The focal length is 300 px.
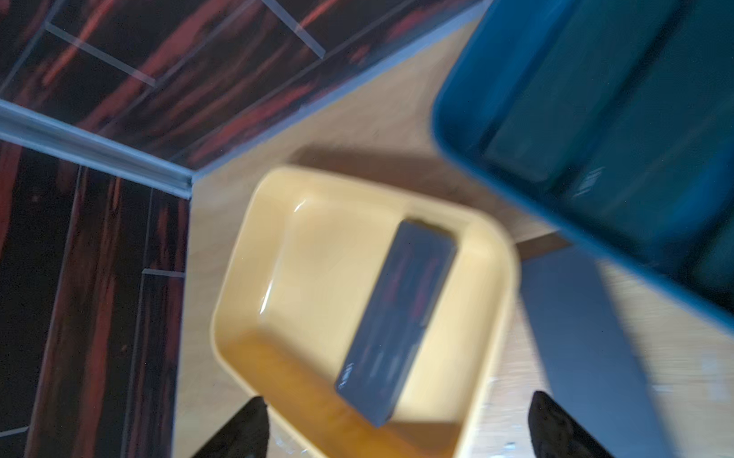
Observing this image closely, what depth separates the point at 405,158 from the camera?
38.5 centimetres

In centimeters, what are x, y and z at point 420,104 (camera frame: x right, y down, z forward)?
(7.1, -15.0, 38.9)

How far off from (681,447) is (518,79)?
328mm

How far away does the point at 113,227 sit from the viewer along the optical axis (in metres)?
0.588

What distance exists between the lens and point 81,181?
0.566m

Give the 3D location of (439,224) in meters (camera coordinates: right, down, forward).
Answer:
(0.078, -0.004, 0.313)

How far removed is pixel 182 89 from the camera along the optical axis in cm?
48.6

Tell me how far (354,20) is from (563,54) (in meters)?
0.255

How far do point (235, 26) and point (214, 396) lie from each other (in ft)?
1.650

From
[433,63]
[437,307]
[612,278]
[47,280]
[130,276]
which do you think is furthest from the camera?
[130,276]

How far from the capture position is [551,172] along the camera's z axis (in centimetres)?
25.8

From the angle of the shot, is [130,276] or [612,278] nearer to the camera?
[612,278]

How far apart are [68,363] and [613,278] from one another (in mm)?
741

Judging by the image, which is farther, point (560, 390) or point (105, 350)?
point (105, 350)

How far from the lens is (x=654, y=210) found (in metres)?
0.212

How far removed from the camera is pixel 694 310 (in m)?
0.160

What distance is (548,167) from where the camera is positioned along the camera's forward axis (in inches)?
10.27

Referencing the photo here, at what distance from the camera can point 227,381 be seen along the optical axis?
486 millimetres

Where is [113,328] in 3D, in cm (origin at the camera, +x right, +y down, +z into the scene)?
(-43.6, 16.2, 55.6)

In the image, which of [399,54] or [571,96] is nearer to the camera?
[571,96]

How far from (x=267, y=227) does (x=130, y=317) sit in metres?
0.347

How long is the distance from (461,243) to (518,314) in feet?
0.282

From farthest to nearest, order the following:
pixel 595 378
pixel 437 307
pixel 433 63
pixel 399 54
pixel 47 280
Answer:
1. pixel 47 280
2. pixel 399 54
3. pixel 433 63
4. pixel 437 307
5. pixel 595 378
